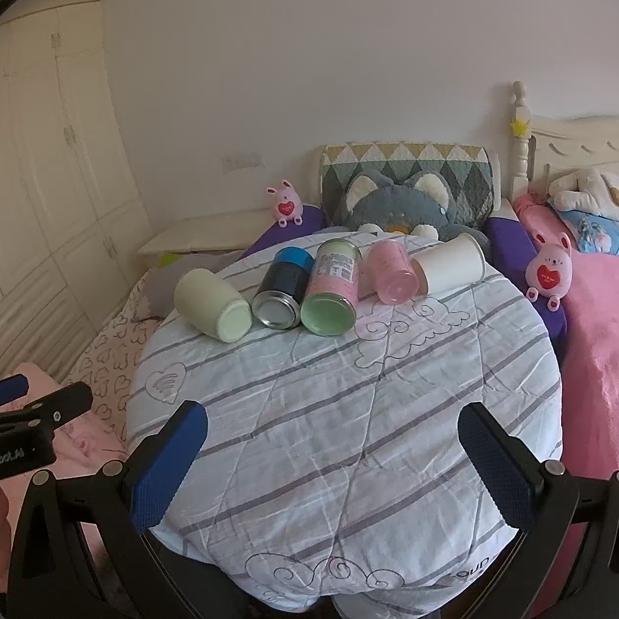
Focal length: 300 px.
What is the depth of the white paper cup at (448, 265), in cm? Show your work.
Real size ≈ 6.5 cm
Edge pixels: (440, 242), (457, 288)
Size in the image = √((457 - 440)² + (288 - 242)²) = 49 px
Depth = focal length × real size / size in the image = 300 × 6.5 / 49 = 39.8 cm
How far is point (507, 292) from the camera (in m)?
0.379
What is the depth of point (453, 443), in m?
0.231
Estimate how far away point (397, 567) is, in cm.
16.3
